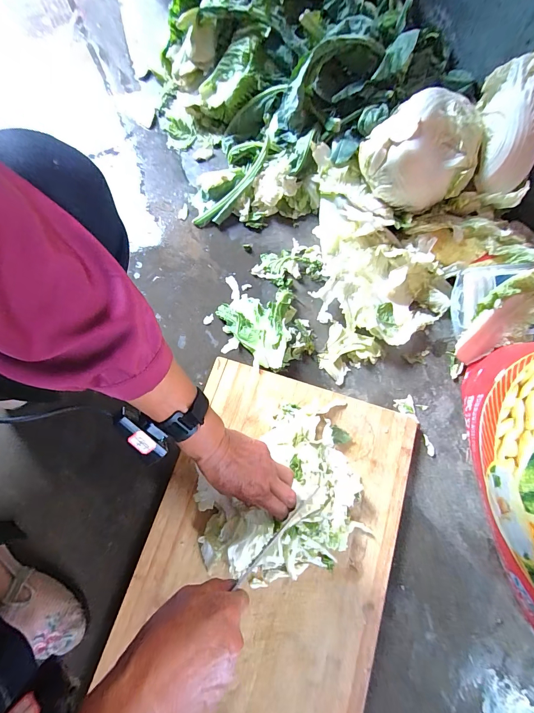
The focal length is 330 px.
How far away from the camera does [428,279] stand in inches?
24.77

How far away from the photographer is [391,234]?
629 millimetres

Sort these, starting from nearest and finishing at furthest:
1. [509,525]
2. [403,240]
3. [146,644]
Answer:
[146,644] < [509,525] < [403,240]

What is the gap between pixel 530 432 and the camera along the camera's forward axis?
35.8cm

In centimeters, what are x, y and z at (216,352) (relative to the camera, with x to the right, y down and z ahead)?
(-9.6, -0.7, 62.1)

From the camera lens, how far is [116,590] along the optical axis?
499 mm

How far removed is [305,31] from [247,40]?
120mm

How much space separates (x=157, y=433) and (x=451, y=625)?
0.519 meters

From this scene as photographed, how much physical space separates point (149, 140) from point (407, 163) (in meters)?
0.587

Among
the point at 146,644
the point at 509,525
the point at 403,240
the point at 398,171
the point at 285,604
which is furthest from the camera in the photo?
the point at 403,240

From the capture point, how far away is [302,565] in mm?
481

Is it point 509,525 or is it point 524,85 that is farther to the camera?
point 524,85

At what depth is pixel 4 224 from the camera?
19.6cm

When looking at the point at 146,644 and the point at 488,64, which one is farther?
the point at 488,64

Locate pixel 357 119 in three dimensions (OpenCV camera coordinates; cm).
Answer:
(17.5, -45.8, 63.6)

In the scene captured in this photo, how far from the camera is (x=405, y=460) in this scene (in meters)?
0.538

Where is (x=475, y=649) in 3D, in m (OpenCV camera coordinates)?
(0.306, 0.428, 0.482)

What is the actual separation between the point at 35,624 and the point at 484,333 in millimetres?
815

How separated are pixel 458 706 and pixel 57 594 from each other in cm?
59.2

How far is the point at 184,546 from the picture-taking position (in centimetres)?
50.2

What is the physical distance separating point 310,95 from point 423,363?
577mm

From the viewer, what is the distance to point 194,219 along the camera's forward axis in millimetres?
689

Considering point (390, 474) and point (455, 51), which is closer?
point (390, 474)
